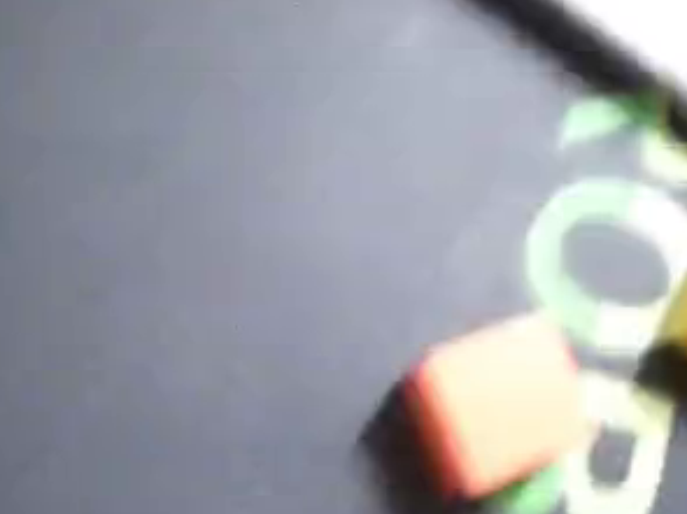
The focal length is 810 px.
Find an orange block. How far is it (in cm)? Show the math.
Pixel: (494, 394)
Opposite edges: (468, 335), (530, 470)
Size in the image = √((530 − 468)² + (470 − 335)²) = 149 px
Actual size ≈ 2.9 cm
Distance from the camera = focal length × actual size ÷ size in the image = 810 × 2.9 ÷ 149 = 15.8 cm
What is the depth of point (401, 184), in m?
0.18
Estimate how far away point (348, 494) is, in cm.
16.7
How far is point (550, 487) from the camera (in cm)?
17.7
